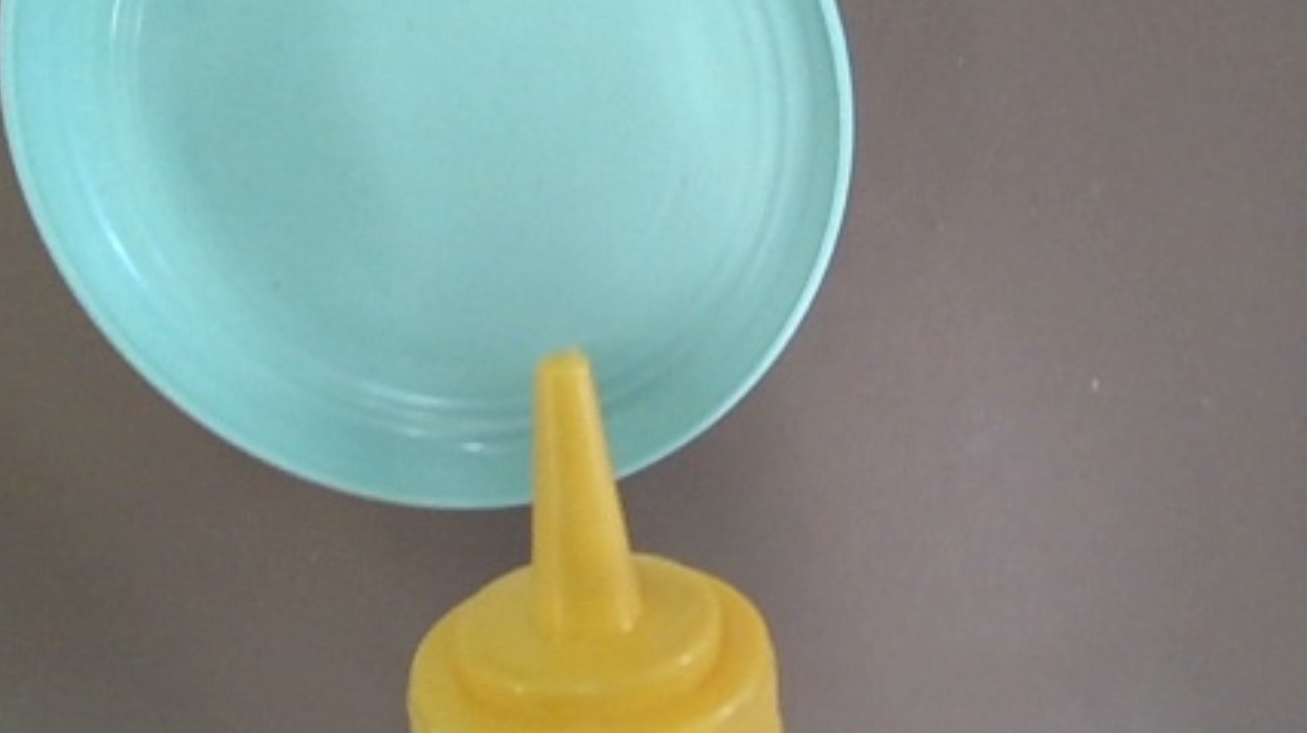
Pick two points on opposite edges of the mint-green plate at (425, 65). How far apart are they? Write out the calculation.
Actual span: about 19.7 cm
Opposite edges: (4, 103), (850, 103)
Span in pixels = 850 - 4 = 846 px
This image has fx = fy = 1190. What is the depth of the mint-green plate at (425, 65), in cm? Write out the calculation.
Distance = focal length * actual span / span in pixels = 1190 * 19.7 / 846 = 27.7 cm
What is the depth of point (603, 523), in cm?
11.4
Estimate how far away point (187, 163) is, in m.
0.297
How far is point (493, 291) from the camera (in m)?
0.322
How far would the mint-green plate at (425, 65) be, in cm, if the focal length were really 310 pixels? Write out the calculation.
Distance = focal length * actual span / span in pixels = 310 * 19.7 / 846 = 7.2 cm
